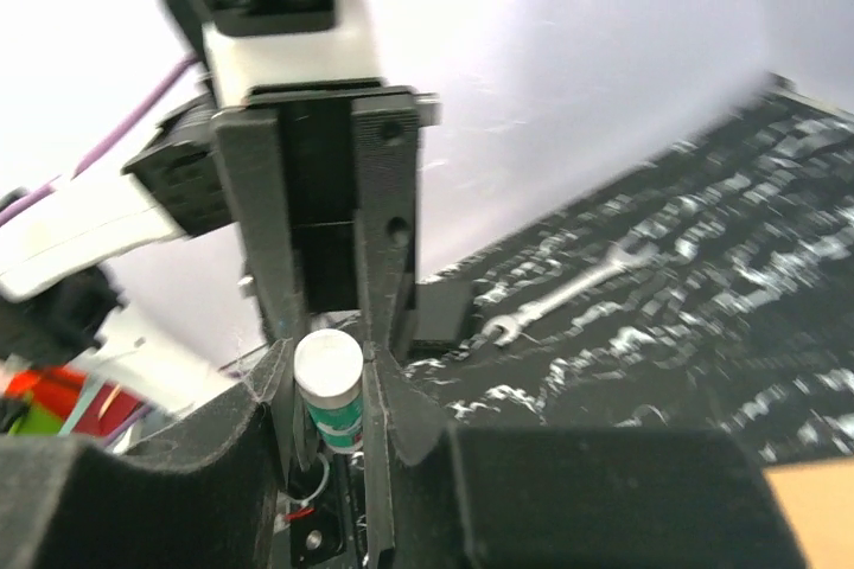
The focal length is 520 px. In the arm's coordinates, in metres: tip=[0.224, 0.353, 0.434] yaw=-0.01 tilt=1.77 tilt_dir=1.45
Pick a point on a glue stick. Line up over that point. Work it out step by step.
Glue stick: pixel (327, 350)
Where the gripper would land: (328, 350)
Error right in the image ~ 0.002 m
Error up in the image ~ -0.005 m
Image right, in the arm's axes = (cos(yaw), sin(yaw)) = (cos(-0.01), sin(-0.01)) = (1.000, -0.010)
Image up, in the arm's axes = (-sin(yaw), cos(yaw)) = (0.010, 1.000)
Move = error right * image right + error up * image up = 0.002 * (1.000, -0.010) + (-0.005) * (0.010, 1.000) = (0.002, -0.005) m
Target = tip + move = (0.224, 0.353) + (0.002, -0.005) = (0.226, 0.348) m
Length of the move = sqrt(0.002**2 + (-0.005)**2) = 0.005 m
Lined up before moving (within 0.02 m)? 0.005 < 0.02, so yes
